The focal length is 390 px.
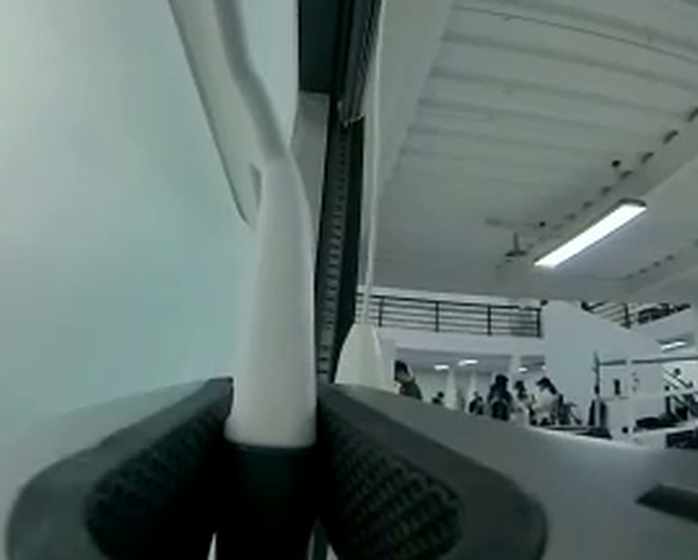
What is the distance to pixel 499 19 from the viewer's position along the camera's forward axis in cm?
144.1

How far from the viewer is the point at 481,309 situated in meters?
6.012

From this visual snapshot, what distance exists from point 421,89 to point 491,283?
369.1 centimetres

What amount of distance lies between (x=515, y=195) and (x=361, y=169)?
8.656ft

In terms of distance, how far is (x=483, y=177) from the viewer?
2.670 metres

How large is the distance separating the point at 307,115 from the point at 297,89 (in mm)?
44

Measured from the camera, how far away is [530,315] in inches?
241.64

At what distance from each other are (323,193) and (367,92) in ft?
0.588

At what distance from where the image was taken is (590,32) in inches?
57.66

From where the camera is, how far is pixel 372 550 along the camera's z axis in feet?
0.282

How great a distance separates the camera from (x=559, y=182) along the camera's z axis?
2.702 metres

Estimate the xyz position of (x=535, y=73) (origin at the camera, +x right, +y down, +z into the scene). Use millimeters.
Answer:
(973, -972, 1738)

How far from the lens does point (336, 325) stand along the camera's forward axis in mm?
521

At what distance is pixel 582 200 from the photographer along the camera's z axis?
293.8 cm

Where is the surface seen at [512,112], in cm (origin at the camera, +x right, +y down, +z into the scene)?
(94.1, -88.6, 202.4)

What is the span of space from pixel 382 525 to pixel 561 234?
364.1 cm

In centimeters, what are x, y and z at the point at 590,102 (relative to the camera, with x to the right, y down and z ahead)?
(136.9, -90.0, 190.8)

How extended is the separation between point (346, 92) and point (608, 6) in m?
1.621
